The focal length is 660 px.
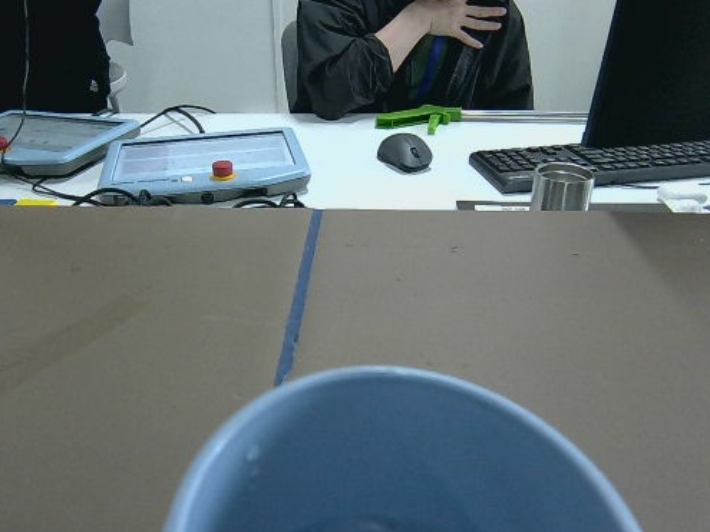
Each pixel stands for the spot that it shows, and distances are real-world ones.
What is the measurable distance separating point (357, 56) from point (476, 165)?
0.339 meters

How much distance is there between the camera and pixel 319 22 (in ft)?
4.005

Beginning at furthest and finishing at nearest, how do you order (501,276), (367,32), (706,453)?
(367,32), (501,276), (706,453)

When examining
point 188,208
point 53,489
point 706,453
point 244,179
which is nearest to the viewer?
point 53,489

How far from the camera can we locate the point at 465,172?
101.4 cm

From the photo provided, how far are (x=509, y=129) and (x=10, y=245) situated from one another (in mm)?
876

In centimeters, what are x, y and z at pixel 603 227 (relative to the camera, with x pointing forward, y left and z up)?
(61.5, -22.4, 3.5)

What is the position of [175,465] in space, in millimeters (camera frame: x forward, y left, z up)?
(349, 96, -107)

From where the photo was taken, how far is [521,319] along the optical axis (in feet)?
1.577

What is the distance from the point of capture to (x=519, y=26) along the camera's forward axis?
134.7cm

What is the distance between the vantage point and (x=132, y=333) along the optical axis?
0.457 meters

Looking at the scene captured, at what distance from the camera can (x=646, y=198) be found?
92.1 centimetres

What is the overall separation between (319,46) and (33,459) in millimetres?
1001

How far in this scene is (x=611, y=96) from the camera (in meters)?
0.663

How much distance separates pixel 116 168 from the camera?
94.2cm

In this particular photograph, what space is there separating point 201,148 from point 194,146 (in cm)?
1.5

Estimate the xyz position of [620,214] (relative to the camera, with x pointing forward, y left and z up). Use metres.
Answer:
(0.638, -0.248, 0.048)

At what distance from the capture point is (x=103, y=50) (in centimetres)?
160.6

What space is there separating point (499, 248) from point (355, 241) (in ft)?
0.408

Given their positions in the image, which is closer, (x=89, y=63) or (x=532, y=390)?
(x=532, y=390)

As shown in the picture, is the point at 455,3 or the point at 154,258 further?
the point at 455,3

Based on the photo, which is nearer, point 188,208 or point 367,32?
point 188,208

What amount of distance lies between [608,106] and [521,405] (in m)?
0.390
